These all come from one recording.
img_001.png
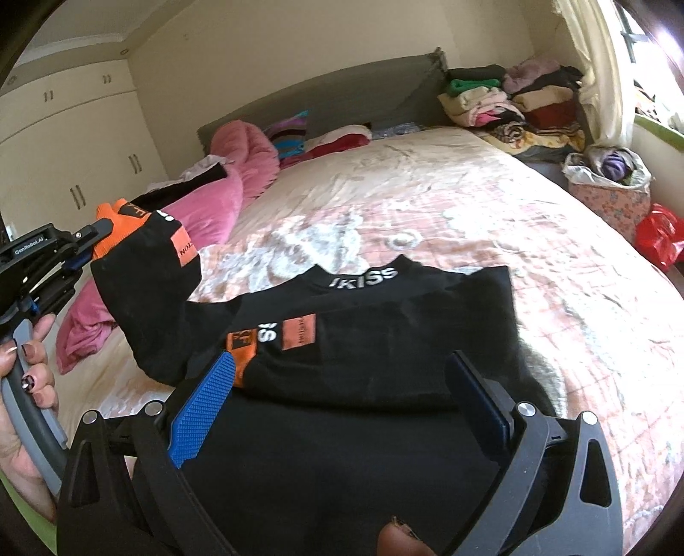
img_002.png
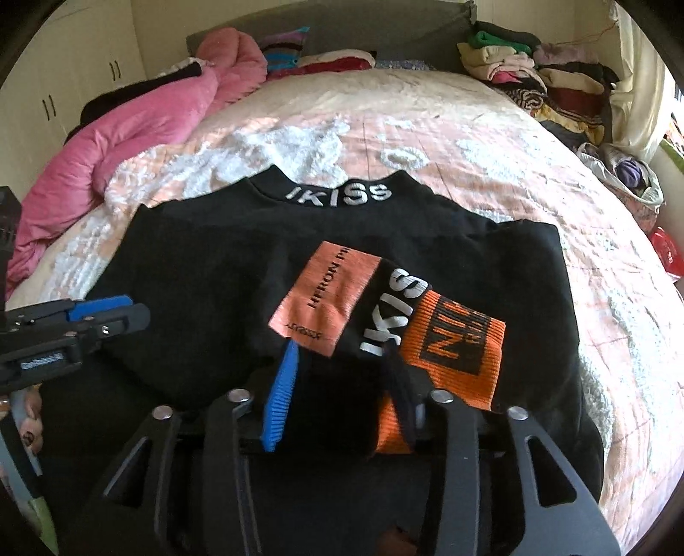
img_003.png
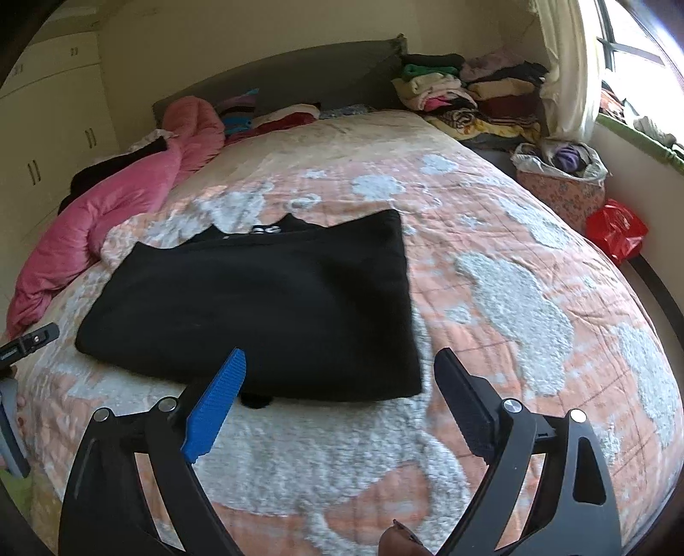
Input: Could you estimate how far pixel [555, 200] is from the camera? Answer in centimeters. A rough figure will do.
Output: Roughly 90 cm.
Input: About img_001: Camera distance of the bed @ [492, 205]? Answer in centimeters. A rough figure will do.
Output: Roughly 45 cm.
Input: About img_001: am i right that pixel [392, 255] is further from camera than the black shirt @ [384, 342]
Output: Yes.
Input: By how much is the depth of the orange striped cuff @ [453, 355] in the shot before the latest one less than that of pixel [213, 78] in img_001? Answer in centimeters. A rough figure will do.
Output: 154 cm.
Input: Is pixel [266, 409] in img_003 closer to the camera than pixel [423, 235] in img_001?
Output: Yes.
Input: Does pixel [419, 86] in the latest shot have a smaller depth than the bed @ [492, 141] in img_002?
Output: No.
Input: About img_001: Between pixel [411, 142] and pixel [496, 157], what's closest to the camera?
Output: Pixel [496, 157].
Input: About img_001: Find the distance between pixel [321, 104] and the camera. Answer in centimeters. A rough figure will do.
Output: Roughly 160 cm.
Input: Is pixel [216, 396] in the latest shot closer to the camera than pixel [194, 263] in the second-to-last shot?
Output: Yes.
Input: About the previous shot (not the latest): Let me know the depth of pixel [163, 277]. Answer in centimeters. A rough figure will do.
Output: Roughly 16 cm.
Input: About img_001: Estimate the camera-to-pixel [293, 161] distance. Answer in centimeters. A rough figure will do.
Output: Roughly 158 cm.
